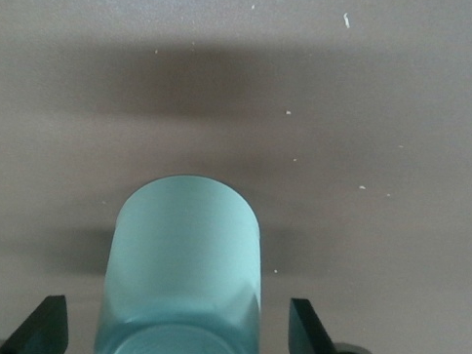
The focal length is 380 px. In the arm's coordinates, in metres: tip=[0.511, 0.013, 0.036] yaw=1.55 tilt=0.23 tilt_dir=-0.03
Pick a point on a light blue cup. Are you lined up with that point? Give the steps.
Light blue cup: pixel (177, 334)
Going straight down, the gripper lands at: (182, 307)
Offset right in the image ≈ 0.002 m
Offset up in the image ≈ 0.024 m, after correcting for the viewing angle (in raw pixels, the point is below the landing spot)
Image right, in the arm's axes = (cos(yaw), sin(yaw)) = (cos(1.55), sin(1.55)) = (0.021, 1.000)
Image up, in the arm's axes = (-sin(yaw), cos(yaw)) = (-1.000, 0.021)
Move = offset right · image right + offset up · image up = 0.002 · (0.021, 1.000) + 0.024 · (-1.000, 0.021) = (-0.024, 0.003) m
Goal = tip + move = (0.511, 0.013) + (-0.024, 0.003) = (0.487, 0.016) m
Length of the move = √((-0.024)² + 0.003²) = 0.024 m
Lined up (within 0.02 m)? 0.024 ≥ 0.02, so no
